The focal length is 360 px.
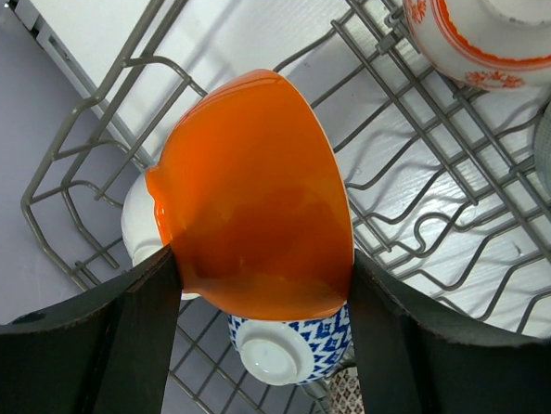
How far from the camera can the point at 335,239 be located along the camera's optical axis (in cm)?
12.4

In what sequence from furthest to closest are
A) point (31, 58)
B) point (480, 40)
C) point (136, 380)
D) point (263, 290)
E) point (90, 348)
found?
point (31, 58) → point (480, 40) → point (263, 290) → point (136, 380) → point (90, 348)

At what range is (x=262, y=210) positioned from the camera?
12.0cm

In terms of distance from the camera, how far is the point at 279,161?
0.119 metres

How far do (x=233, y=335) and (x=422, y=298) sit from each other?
0.810 feet

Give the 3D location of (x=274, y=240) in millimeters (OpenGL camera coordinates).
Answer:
(0, -11, -122)

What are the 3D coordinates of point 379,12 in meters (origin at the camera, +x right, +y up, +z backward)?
(0.063, 0.117, -0.217)

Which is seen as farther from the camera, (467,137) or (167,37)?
(167,37)

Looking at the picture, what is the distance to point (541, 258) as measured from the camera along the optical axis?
9.38 inches

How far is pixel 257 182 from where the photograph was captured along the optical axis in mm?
119

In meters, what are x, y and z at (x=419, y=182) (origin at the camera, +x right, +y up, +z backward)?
(0.101, 0.017, -0.251)

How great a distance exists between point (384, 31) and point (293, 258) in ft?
0.555

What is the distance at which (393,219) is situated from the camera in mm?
270

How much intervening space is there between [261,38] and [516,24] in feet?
0.522

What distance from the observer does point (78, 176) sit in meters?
0.321

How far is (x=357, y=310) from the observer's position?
0.401 ft

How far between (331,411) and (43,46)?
425 millimetres

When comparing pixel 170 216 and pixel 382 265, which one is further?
pixel 382 265

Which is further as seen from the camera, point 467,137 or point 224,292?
point 467,137

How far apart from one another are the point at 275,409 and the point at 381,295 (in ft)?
1.038

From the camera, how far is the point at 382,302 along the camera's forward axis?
92mm

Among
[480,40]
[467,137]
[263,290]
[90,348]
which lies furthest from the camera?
[467,137]

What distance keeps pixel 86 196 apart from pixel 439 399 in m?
0.332
